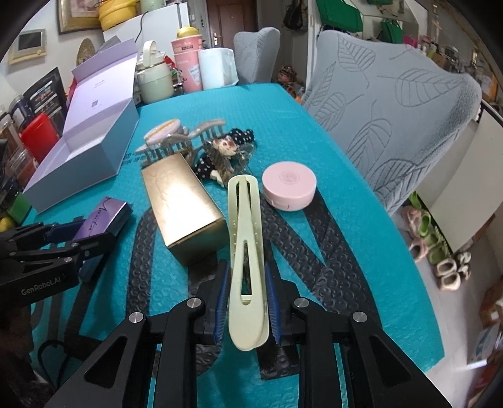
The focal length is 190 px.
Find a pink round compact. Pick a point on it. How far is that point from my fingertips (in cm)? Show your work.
Where the fingertips would meet: pixel (249, 267), depth ≈ 12.9 cm
Pink round compact: pixel (289, 183), depth ≈ 16.6 cm
Forward = object depth − fingertip depth = 16.6 − 12.9 = 3.7 cm
Right of the fingertips ≈ 3.5 cm
Down from the fingertips ≈ -6.4 cm
Distance = √(forward² + right² + down²) = √(3.7² + 3.5² + (-6.4)²) = 8.2 cm
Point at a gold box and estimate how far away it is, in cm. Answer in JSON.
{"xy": [192, 225], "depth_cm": 12.4}
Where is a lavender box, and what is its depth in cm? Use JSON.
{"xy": [102, 118], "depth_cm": 31.5}
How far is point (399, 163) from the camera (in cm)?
19.0
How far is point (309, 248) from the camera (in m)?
0.147
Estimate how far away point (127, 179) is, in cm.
22.2
